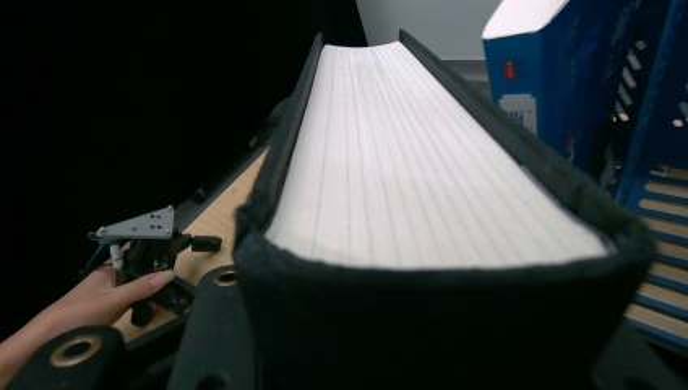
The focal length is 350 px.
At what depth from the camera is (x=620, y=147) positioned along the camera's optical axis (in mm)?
361

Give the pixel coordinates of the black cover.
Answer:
(438,325)

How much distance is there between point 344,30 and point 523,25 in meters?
1.486

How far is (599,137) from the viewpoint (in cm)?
31.7

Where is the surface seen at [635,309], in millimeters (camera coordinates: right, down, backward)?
(238, 93, -284)

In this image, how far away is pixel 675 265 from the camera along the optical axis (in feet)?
0.968

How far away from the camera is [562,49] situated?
0.627ft

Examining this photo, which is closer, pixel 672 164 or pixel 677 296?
pixel 677 296

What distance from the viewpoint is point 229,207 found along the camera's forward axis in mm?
593

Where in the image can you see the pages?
(406, 147)

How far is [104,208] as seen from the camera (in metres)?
1.334

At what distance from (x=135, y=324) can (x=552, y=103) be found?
0.533 meters

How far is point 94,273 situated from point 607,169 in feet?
1.896

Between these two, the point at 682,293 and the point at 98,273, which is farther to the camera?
the point at 98,273

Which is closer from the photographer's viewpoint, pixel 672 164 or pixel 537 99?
pixel 537 99

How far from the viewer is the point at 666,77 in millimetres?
302

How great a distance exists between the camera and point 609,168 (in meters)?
0.362

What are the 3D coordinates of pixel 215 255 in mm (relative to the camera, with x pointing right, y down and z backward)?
(-189, 91, -521)

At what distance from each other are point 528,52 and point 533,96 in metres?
0.026
